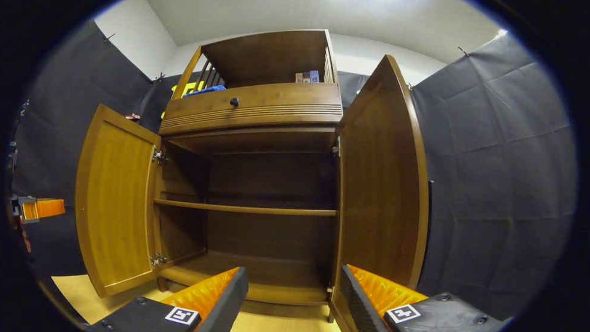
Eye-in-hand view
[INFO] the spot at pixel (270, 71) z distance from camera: 94.6 cm
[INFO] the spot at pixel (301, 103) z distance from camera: 49.1 cm
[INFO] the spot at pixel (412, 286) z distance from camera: 12.4 cm
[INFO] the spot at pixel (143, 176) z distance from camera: 43.6 cm
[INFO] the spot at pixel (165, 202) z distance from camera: 47.0 cm
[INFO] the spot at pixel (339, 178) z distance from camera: 44.1 cm
